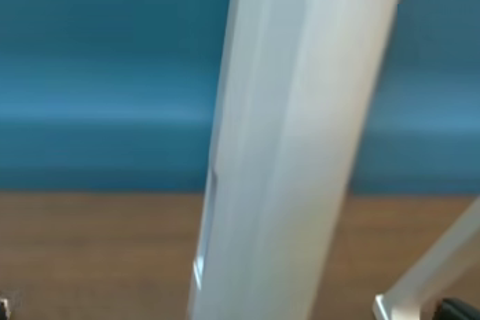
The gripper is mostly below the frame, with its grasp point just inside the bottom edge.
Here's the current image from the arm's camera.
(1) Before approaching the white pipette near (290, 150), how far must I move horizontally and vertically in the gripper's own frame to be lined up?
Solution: Right: 1.5 centimetres and up: 3.0 centimetres.
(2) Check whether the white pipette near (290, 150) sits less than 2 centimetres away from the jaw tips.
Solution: Nope.
